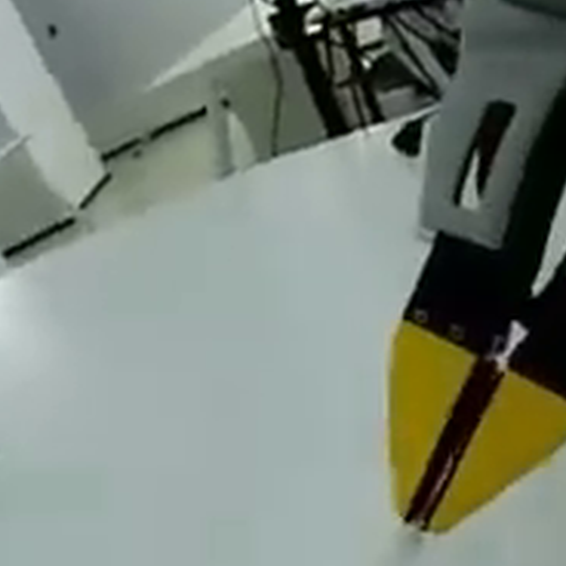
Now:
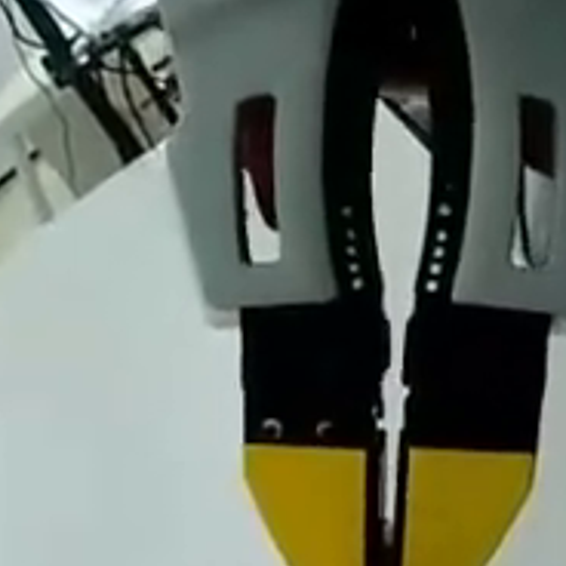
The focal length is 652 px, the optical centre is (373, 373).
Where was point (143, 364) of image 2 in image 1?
[318, 322]
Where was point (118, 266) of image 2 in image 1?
[309, 227]
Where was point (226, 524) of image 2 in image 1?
[369, 483]
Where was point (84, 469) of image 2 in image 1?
[238, 400]
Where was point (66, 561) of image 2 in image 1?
[198, 478]
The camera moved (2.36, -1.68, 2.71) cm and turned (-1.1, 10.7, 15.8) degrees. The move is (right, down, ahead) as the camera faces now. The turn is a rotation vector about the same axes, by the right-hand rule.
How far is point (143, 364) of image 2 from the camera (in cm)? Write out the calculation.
Match in image 1: (318, 322)
Lens distortion: too large to triangulate
Depth ≈ 44.8 cm
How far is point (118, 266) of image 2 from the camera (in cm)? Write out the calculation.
Match in image 1: (309, 227)
Lens distortion: too large to triangulate
Depth ≈ 57.2 cm
